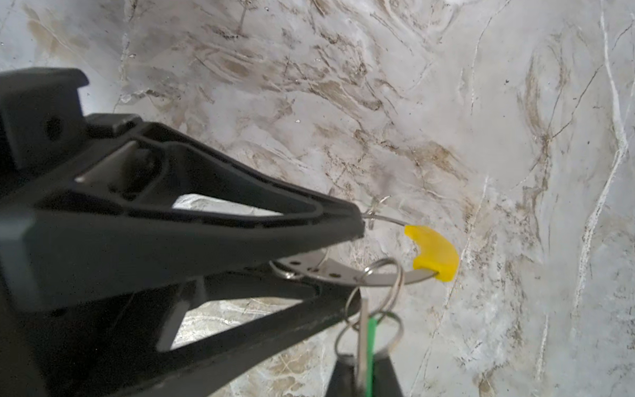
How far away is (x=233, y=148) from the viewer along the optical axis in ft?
1.12

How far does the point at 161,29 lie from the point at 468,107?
11.99 inches

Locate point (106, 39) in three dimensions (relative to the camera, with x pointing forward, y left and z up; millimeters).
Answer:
(330, 184, 134)

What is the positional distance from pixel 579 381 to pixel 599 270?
11.8 cm

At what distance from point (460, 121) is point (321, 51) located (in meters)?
0.16

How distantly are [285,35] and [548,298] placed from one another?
38.0 cm

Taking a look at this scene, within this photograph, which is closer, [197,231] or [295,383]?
[197,231]

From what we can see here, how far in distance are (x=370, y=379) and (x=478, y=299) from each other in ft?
1.07

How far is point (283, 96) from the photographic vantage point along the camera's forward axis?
13.38 inches

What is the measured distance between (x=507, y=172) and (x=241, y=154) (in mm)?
274

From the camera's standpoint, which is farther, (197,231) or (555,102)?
(555,102)

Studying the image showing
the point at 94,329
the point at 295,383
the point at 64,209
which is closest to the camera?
the point at 64,209

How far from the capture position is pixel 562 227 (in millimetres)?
363

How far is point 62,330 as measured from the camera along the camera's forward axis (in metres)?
0.10

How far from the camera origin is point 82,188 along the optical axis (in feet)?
0.29

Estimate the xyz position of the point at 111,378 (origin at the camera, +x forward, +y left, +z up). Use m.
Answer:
(0.104, 0.052, -0.043)

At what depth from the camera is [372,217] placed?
1.150 feet

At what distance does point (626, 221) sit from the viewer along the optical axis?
1.201ft

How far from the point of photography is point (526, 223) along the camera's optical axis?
1.182 ft

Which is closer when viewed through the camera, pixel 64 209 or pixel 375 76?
pixel 64 209

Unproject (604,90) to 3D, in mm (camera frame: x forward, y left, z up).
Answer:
(354, -327, 115)

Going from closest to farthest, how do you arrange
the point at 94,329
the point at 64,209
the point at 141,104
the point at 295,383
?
the point at 64,209
the point at 94,329
the point at 141,104
the point at 295,383

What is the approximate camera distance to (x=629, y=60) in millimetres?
353
